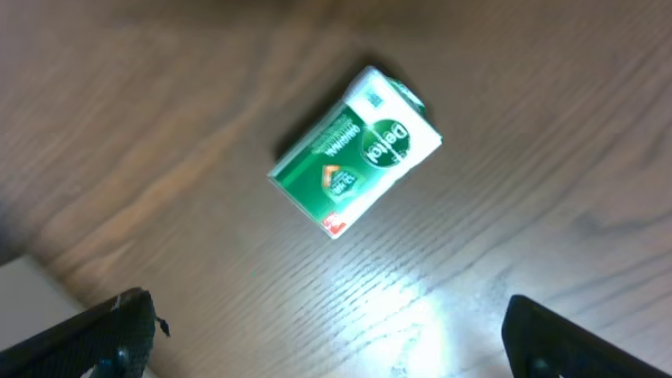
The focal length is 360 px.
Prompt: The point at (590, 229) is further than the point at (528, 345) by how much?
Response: It's 15.6 centimeters deeper.

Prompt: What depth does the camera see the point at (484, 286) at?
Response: Somewhere near 25.2 centimeters.

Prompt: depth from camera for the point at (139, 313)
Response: Approximately 9.1 centimeters.

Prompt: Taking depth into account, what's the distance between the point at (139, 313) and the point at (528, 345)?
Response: That's roughly 9.5 centimeters.

